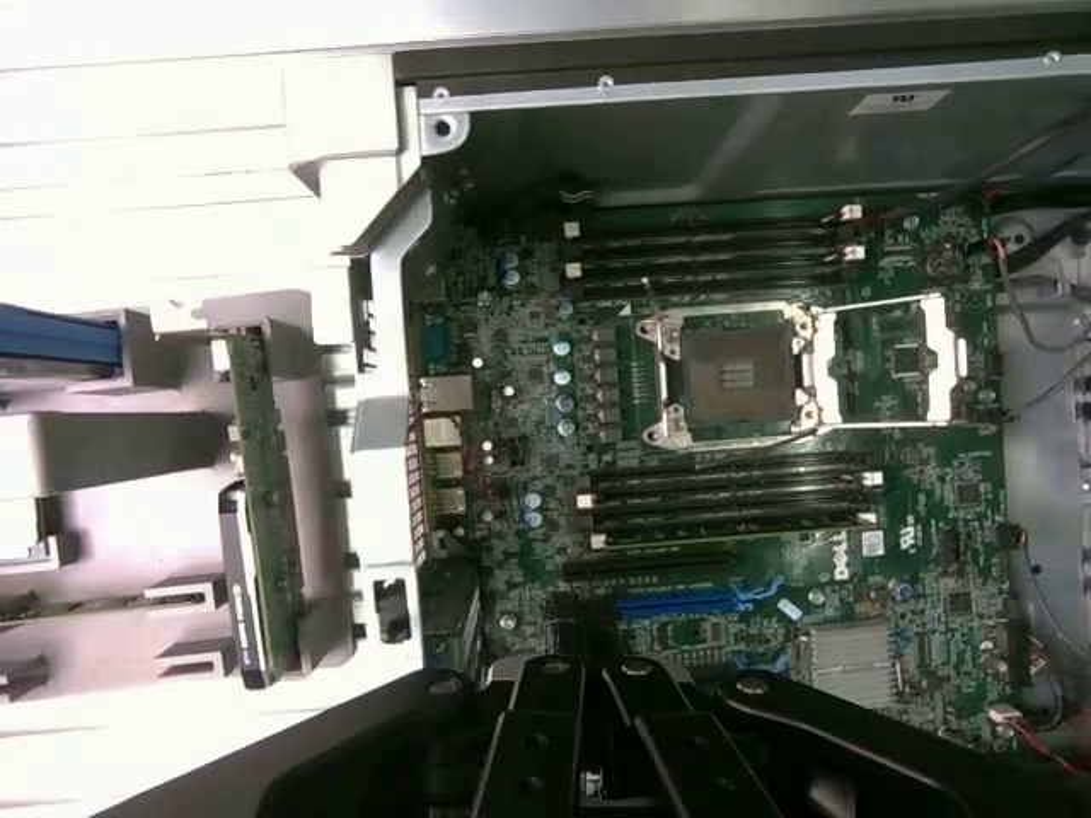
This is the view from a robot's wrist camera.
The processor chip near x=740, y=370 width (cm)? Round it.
Roughly 6 cm.
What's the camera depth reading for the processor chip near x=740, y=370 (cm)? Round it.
The processor chip near x=740, y=370 sits about 35 cm away.
